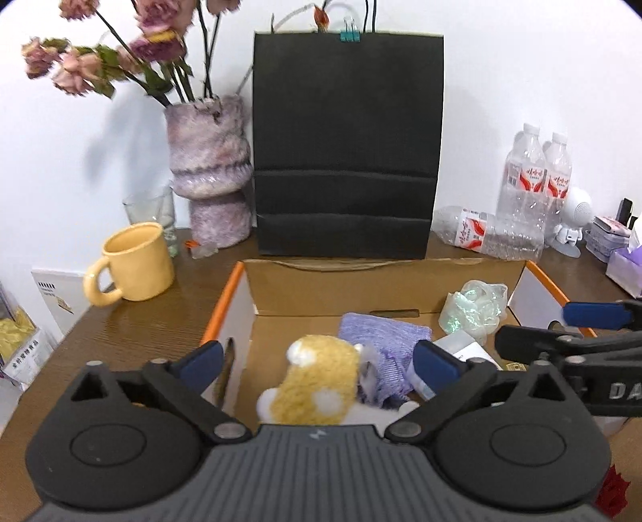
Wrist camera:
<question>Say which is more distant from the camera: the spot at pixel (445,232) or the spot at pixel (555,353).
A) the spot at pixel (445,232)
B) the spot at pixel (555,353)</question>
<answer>A) the spot at pixel (445,232)</answer>
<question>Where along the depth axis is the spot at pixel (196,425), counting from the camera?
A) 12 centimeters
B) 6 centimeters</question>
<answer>B) 6 centimeters</answer>
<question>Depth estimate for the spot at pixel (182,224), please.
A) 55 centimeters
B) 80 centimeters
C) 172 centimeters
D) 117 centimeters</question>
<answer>A) 55 centimeters</answer>
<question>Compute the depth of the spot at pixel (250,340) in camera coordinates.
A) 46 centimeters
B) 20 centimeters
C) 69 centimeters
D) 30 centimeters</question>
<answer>D) 30 centimeters</answer>
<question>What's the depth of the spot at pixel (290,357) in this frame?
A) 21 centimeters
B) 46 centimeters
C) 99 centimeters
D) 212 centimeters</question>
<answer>A) 21 centimeters</answer>
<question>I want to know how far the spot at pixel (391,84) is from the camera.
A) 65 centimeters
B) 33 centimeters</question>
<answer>B) 33 centimeters</answer>
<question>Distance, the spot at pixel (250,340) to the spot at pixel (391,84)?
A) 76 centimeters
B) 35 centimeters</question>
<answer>B) 35 centimeters</answer>
